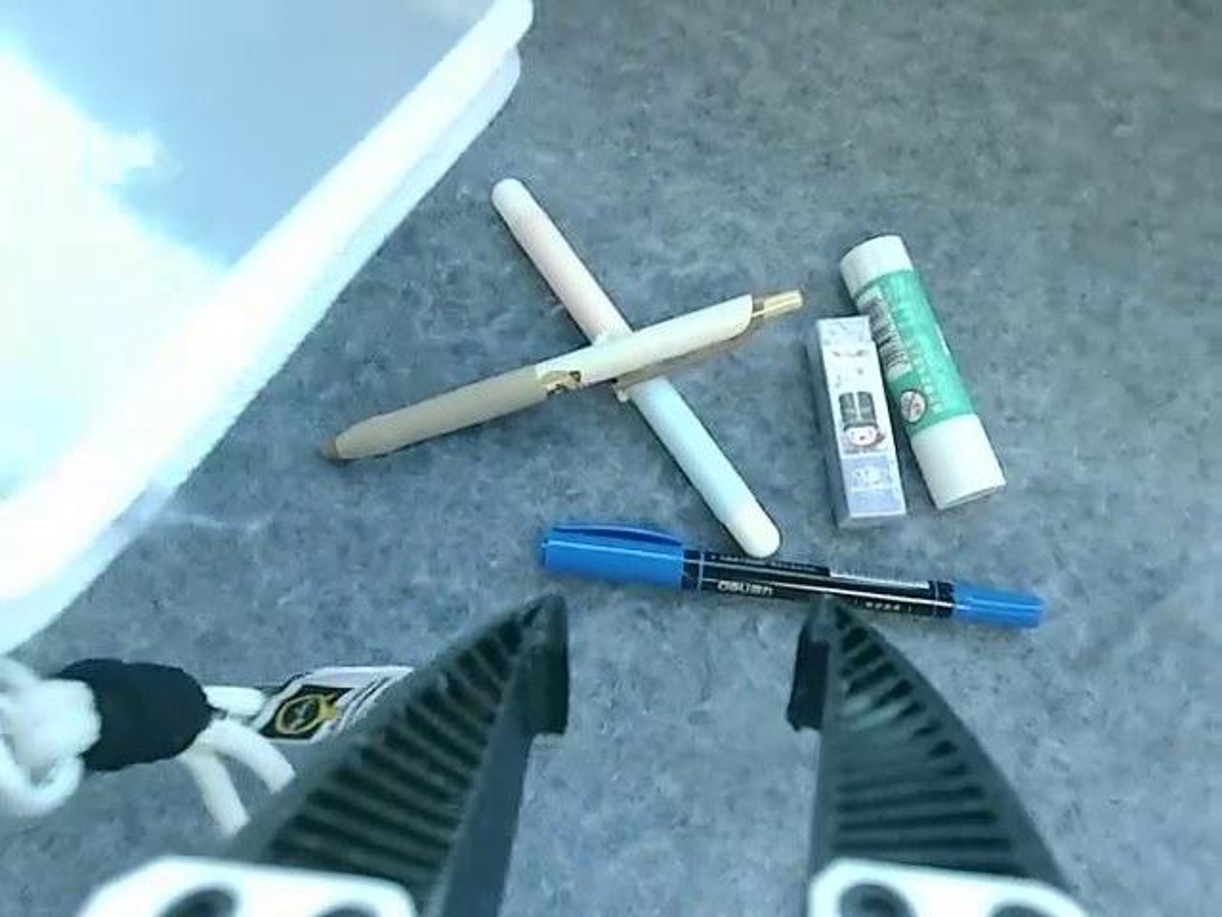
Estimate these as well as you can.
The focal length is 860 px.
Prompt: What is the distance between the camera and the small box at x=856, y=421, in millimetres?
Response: around 244 mm

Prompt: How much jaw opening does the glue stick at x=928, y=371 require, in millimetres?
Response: around 19 mm

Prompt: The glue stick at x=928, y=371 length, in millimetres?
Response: around 83 mm

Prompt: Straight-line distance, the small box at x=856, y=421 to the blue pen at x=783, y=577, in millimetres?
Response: around 49 mm

